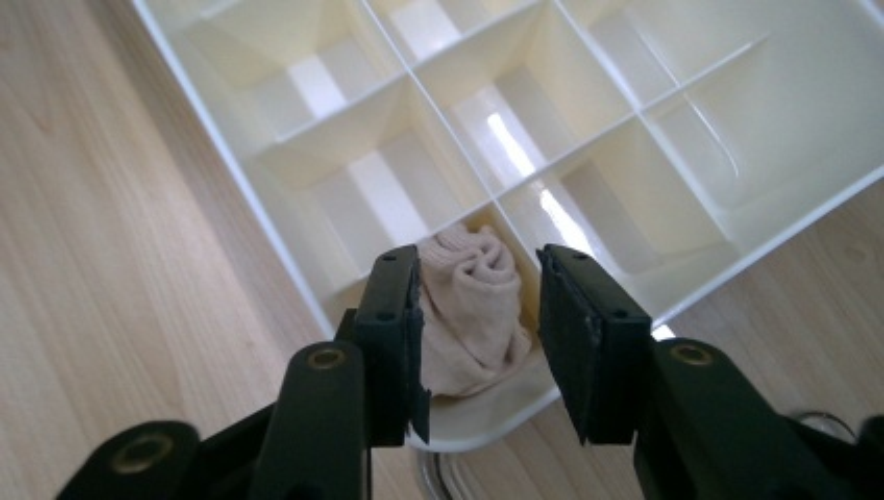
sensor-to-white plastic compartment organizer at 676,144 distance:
0.21 m
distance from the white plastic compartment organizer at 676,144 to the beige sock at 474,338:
0.14 m
